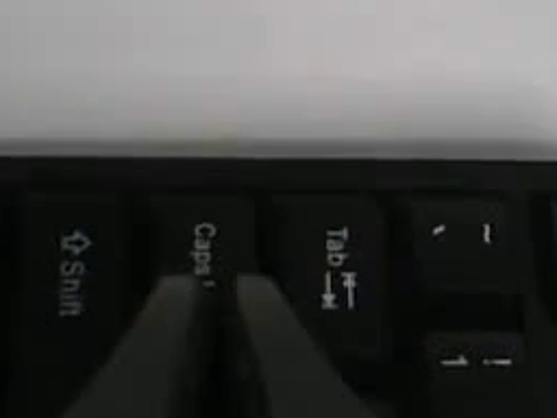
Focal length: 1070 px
Operator: Could you estimate how far the keyboard located at (512, 288) is from the camera?
A. 6.2 in
B. 1.5 in
C. 12.6 in
D. 3.1 in
Robot: A. 6.2 in
Operator: Depth comparison between the point at (120, 92) and the point at (434, 386): which is farther?
A. the point at (120, 92)
B. the point at (434, 386)
Robot: A. the point at (120, 92)
Operator: Find the distance between the point at (5, 325) and the camera.
A. 2.2 in
B. 5.8 in
C. 3.6 in
D. 1.3 in
Robot: B. 5.8 in
